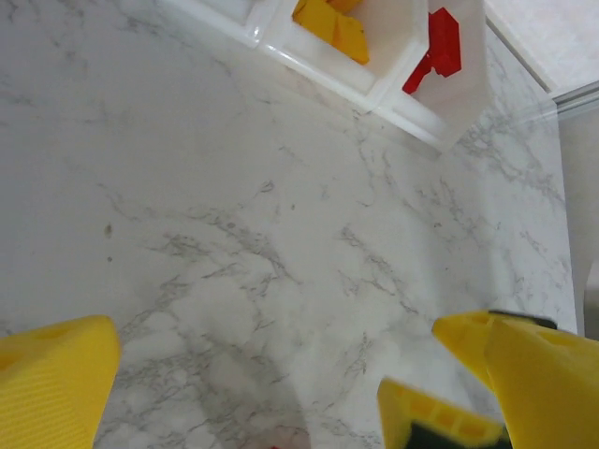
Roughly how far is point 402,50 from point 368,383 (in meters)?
0.28

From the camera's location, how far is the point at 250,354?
250 mm

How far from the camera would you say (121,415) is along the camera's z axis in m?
0.20

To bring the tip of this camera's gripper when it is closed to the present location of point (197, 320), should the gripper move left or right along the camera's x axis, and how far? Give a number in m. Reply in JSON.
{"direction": "left", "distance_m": 0.065}

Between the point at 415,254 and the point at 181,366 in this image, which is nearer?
the point at 181,366

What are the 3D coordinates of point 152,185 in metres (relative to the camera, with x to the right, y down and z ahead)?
(-0.091, -0.023, 0.229)

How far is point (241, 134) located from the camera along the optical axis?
0.904 feet

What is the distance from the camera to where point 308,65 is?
0.928ft

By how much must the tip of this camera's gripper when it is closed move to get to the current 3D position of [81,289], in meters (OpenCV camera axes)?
(-0.118, 0.006, 0.101)

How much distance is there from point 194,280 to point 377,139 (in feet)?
0.78

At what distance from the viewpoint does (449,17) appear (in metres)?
0.38

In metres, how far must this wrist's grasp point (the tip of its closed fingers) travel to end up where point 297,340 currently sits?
0.19

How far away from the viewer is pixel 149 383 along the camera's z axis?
0.685 feet

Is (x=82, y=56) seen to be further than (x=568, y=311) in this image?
No

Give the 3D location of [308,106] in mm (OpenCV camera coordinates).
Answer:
(9, -103, 322)

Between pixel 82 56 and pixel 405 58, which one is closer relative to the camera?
pixel 82 56

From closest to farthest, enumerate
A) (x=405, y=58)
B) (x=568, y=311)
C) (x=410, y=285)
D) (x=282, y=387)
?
(x=282, y=387) < (x=405, y=58) < (x=410, y=285) < (x=568, y=311)

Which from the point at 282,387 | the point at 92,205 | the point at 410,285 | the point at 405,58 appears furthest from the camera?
the point at 410,285

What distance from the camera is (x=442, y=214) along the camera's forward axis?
0.42 m

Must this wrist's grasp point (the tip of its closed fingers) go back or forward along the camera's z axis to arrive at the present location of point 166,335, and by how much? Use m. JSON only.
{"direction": "forward", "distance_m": 0.124}

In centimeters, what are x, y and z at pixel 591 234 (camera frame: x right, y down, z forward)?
(54.8, 2.1, 67.8)

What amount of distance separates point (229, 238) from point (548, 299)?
552 millimetres

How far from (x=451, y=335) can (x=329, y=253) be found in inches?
4.39

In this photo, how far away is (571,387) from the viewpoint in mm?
66

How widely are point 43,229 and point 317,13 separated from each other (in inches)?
9.99

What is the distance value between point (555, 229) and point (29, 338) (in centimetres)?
75.6

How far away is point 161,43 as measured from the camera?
24.8 centimetres
